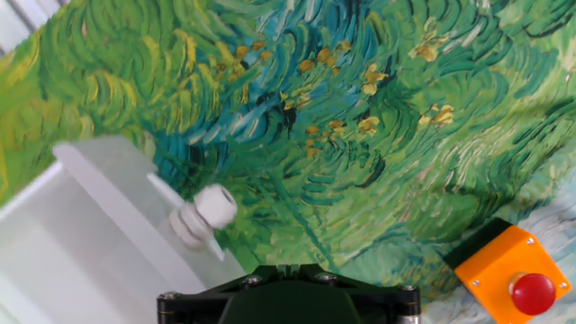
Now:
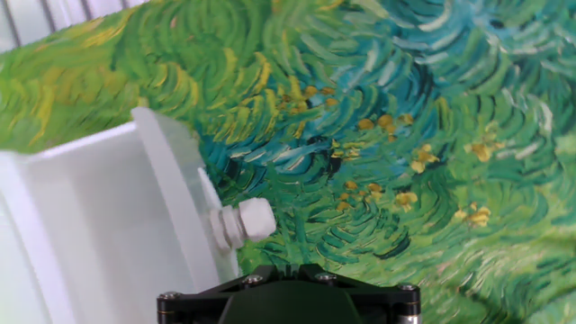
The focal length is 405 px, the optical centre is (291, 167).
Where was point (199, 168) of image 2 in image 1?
[149, 175]
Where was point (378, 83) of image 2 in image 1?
[305, 19]
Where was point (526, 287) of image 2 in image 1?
[509, 165]
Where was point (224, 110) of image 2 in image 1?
[165, 100]
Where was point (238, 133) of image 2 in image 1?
[188, 118]
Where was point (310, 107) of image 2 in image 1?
[247, 67]
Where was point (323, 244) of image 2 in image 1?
[306, 193]
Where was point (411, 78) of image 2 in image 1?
[337, 3]
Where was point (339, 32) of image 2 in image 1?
out of view
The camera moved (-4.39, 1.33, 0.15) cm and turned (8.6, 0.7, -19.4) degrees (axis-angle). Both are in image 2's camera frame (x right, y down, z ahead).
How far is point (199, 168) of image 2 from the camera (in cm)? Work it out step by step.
Same point in image 1: (149, 175)
Lens distortion: small
Without the rotation = (149, 175) rotated by (-8.6, -0.7, 19.4) degrees = (138, 186)
Disparity in x = 138 - 199 = -61 px
Pixels from centre = 138 - 291 = -153 px
Depth = (focal length × move right - pixels from centre × move ahead) / disparity = (405 × (-4.39) - (-153) × 0.15) / (-61) = (-1777.95 - (-22.95)) / (-61) = -1755 / (-61) = 28.8 cm
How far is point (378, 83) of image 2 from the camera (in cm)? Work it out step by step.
Same point in image 1: (305, 19)
Lens distortion: small
Without the rotation = (305, 19) rotated by (-8.6, -0.7, 19.4) degrees = (336, 95)
Disparity in x = 336 - 378 = -42 px
Pixels from centre = 336 - 291 = 45 px
Depth = (focal length × move right - pixels from centre × move ahead) / disparity = (405 × (-4.39) - 45 × 0.15) / (-42) = (-1777.95 - 6.75) / (-42) = -1784.7 / (-42) = 42.5 cm
